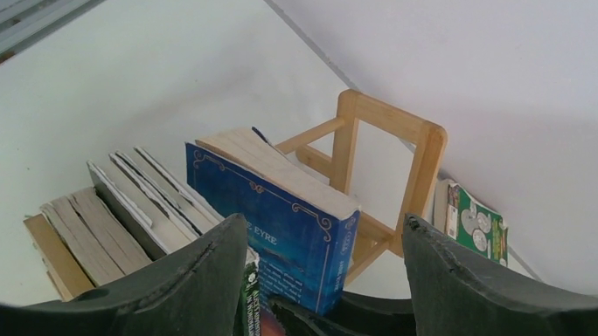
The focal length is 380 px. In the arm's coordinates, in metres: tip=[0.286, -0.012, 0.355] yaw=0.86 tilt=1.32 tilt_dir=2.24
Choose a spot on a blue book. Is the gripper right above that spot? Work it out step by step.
Blue book: at (280, 238)
Going straight down, the gripper lands at: (139, 288)
Gap right in the picture ≈ 0.043 m
Gap up in the picture ≈ 0.019 m
Picture right, in the arm's axes = (cos(yaw), sin(yaw)) = (cos(0.86), sin(0.86)) = (0.652, 0.758)
Picture up, in the arm's axes = (-sin(yaw), cos(yaw)) = (-0.758, 0.652)
Move = gap right × picture right + gap up × picture up = 0.043 × (0.652, 0.758) + 0.019 × (-0.758, 0.652) = (0.014, 0.045) m
Target = tip + move = (0.286, -0.012) + (0.014, 0.045) = (0.300, 0.033) m
Length of the move = √(0.014² + 0.045²) = 0.047 m
Lined up (within 0.02 m)? 0.047 ≥ 0.02, so no
